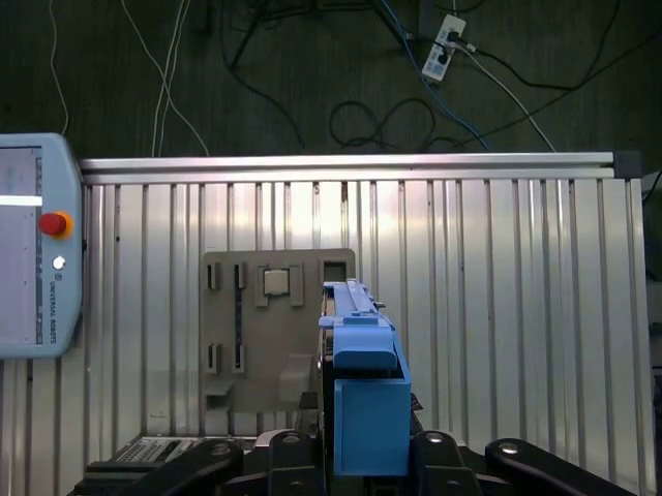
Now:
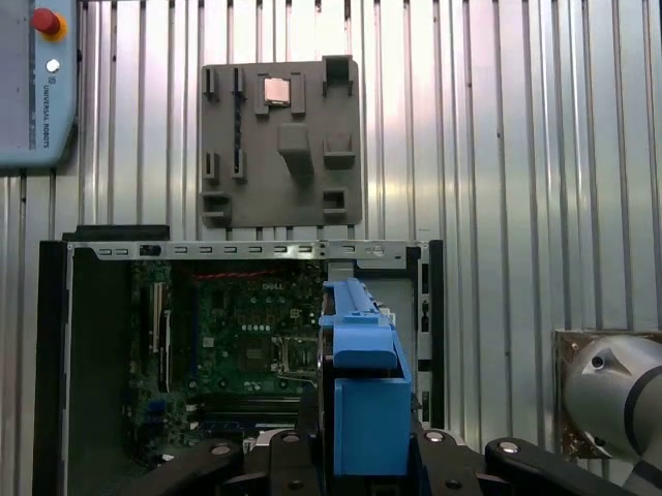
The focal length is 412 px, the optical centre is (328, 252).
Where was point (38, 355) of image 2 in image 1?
out of view
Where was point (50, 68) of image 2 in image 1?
[56, 265]
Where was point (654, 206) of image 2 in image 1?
[638, 386]
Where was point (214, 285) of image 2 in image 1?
hidden
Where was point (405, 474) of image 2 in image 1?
on the gripper
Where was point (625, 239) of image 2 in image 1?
[611, 419]
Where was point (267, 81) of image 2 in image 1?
[267, 273]
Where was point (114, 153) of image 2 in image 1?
[118, 336]
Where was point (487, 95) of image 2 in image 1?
[479, 279]
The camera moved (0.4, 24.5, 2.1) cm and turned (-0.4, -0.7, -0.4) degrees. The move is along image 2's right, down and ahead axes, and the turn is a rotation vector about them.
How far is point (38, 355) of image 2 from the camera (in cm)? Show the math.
In image 1: out of view, so can't triangulate
Depth ≈ 35.9 cm
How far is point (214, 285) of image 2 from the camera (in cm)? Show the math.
In image 1: hidden, so can't triangulate
Depth ≈ 51.4 cm
